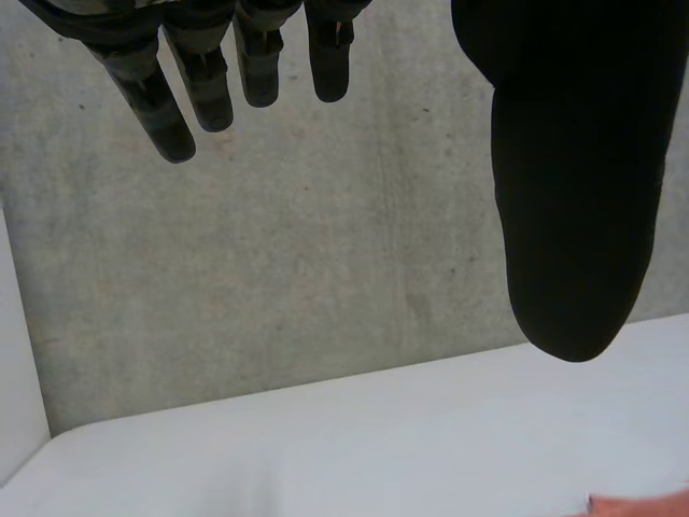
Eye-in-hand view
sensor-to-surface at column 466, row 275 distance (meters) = 0.737
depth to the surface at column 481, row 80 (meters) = 0.708
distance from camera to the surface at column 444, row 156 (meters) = 0.709
